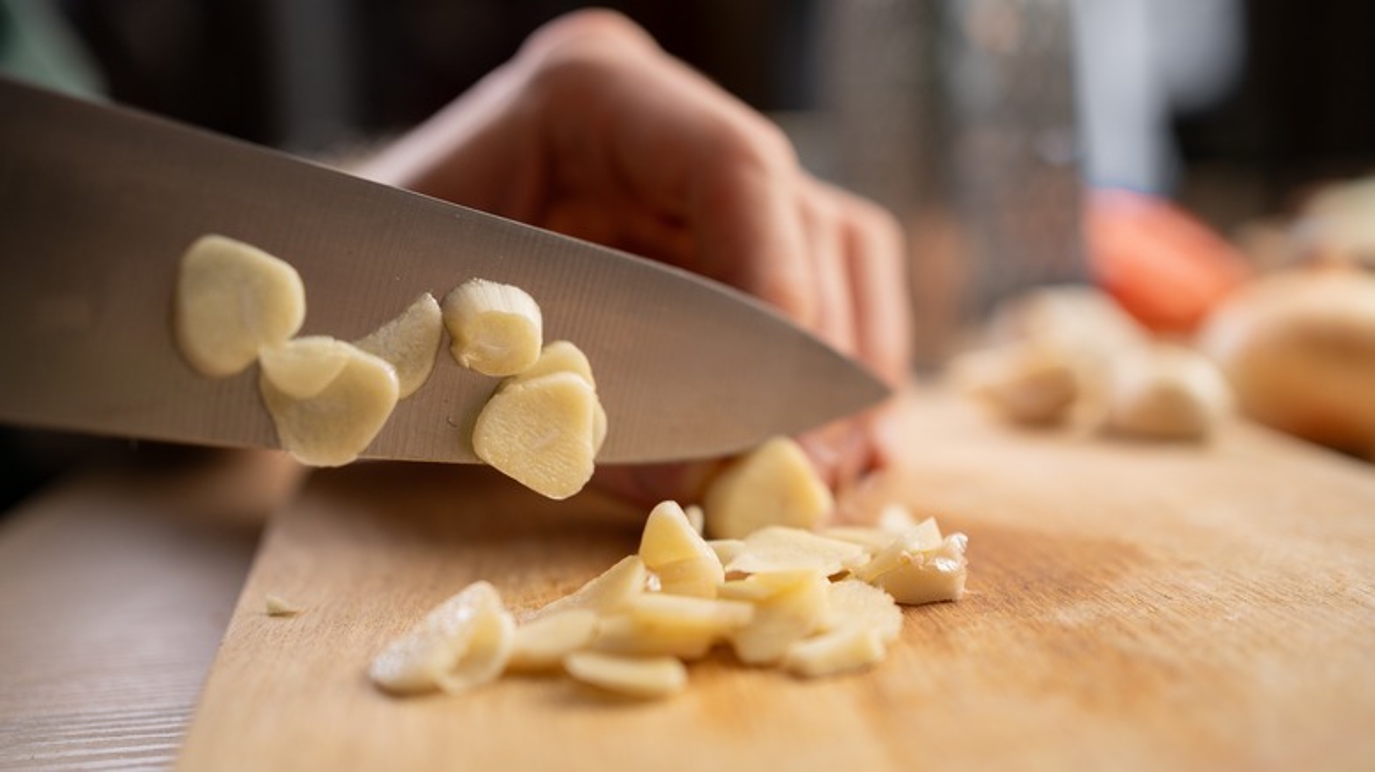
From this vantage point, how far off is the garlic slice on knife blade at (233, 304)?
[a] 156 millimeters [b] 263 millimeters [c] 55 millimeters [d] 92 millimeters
b
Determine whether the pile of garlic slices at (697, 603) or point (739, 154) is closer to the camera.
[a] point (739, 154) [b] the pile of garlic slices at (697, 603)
b
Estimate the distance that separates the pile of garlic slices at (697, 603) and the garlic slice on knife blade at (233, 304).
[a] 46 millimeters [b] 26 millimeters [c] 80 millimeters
c
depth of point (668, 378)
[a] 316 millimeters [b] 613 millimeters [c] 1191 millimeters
a
